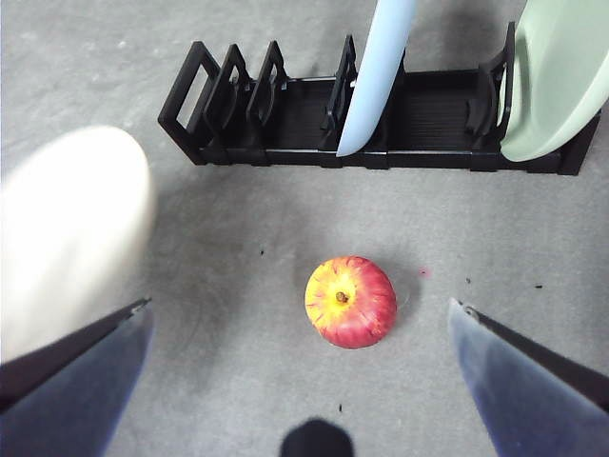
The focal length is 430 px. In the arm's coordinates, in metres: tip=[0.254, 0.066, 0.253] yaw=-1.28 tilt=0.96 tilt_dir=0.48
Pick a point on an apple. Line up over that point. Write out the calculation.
Apple: pixel (351, 301)
Going straight down, the gripper lands at: (390, 422)
Error right in the image ~ -0.015 m
Error up in the image ~ 0.075 m
Image right, in the arm's axes = (cos(yaw), sin(yaw)) = (cos(-1.28), sin(-1.28)) = (0.287, -0.958)
Image up, in the arm's axes = (-sin(yaw), cos(yaw)) = (0.958, 0.287)
Move = error right * image right + error up * image up = -0.015 * (0.287, -0.958) + 0.075 * (0.958, 0.287) = (0.068, 0.036) m
Goal = tip + move = (0.254, 0.066) + (0.068, 0.036) = (0.322, 0.102) m
Distance to move = sqrt(0.068**2 + 0.036**2) = 0.077 m
Lined up to begin with (within 0.02 m)? 0.077 >= 0.02, so no
